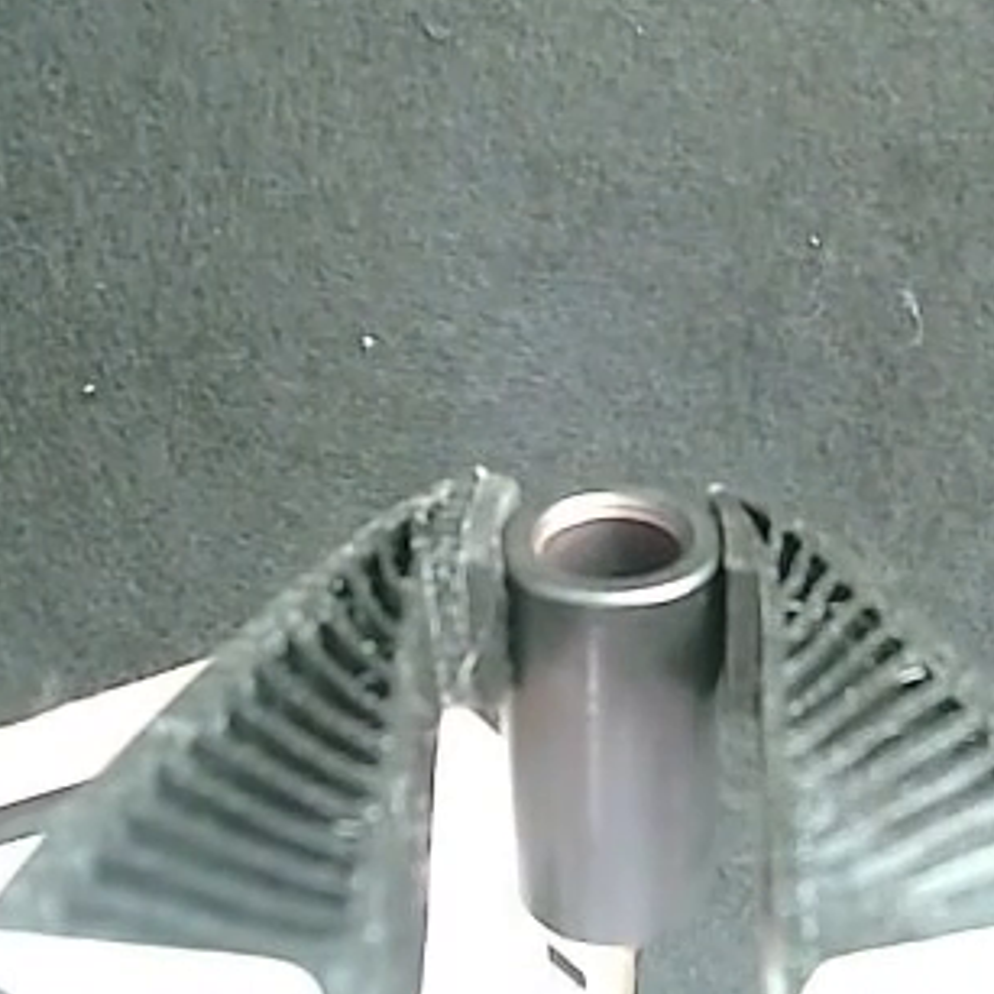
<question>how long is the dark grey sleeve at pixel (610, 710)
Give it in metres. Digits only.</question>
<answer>0.041</answer>
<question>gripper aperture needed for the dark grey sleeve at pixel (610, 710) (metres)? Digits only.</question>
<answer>0.018</answer>
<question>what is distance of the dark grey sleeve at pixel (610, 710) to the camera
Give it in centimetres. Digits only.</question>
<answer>12.2</answer>
